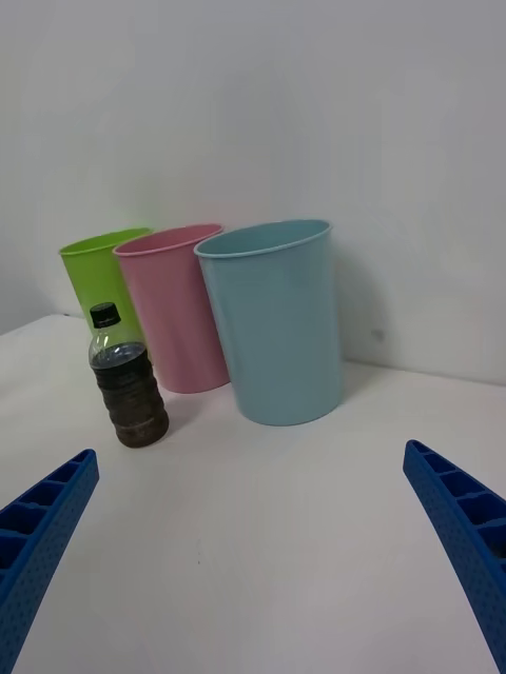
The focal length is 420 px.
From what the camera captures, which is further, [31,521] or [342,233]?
[342,233]

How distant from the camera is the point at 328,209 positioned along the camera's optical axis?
54.1 cm

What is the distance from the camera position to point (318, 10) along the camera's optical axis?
1.464ft

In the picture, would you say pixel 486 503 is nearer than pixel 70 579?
Yes

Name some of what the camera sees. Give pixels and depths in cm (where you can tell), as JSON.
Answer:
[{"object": "small clear PET bottle", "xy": [128, 380]}, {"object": "pink bin", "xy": [178, 304], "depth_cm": 56.7}, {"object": "lime green bin", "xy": [96, 281], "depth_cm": 65.6}, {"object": "light blue bin", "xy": [276, 318], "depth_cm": 45.1}]

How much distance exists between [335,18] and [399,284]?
30.7 cm

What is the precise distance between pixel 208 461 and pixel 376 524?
20.0cm

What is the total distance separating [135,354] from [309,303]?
210 millimetres

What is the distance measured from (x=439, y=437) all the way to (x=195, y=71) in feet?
1.854

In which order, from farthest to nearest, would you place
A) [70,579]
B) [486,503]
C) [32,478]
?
[32,478] > [70,579] > [486,503]

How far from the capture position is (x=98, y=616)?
330 millimetres

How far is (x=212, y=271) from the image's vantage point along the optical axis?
452mm

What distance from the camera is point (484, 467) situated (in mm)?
395

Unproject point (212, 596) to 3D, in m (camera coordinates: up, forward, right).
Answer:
(-0.205, 0.328, -0.029)

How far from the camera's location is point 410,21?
404 millimetres

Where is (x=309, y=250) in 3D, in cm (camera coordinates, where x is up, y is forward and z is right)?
(9.3, 43.0, 6.3)

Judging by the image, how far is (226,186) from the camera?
0.618 meters

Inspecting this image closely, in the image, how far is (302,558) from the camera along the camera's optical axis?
1.131 feet
